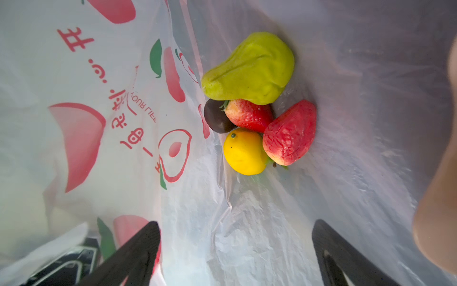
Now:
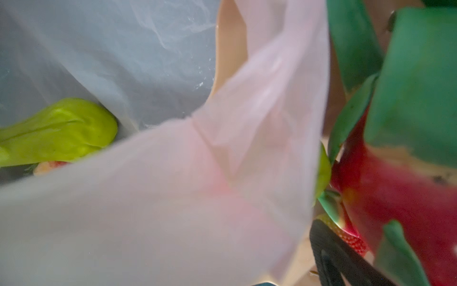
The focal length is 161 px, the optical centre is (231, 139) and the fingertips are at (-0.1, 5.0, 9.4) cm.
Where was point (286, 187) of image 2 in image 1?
out of view
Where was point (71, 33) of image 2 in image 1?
out of view
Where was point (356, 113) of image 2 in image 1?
out of view
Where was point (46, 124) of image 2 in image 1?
[242, 60]
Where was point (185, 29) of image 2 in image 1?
out of view
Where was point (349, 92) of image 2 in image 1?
out of view
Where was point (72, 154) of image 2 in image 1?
[258, 92]
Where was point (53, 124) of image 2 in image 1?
[247, 60]
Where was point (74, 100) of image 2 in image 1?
[262, 33]
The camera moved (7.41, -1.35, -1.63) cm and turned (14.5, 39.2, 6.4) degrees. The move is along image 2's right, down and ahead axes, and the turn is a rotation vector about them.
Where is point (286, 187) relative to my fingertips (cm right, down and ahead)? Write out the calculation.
In image 1: out of view, so can't triangulate
Depth ≈ 11.1 cm
Right of the camera ≈ 3.8 cm
Down from the camera ≈ 3.1 cm
Offset = (right, down, depth) - fingertips = (3.8, 3.1, 11.1) - (-0.1, 5.0, 9.4) = (3.9, -1.9, 1.7) cm
Would the fingertips close on that exact spot? no
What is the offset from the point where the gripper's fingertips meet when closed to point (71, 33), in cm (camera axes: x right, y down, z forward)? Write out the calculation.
In image 1: out of view, so can't triangulate
Depth ≈ 16.6 cm
Right of the camera ≈ -16.7 cm
Down from the camera ≈ -10.2 cm
Offset = (right, down, depth) - fingertips = (-16.7, -10.2, 16.6) - (-0.1, 5.0, 9.4) = (-16.6, -15.2, 7.2) cm
Would the fingertips close on that exact spot? no
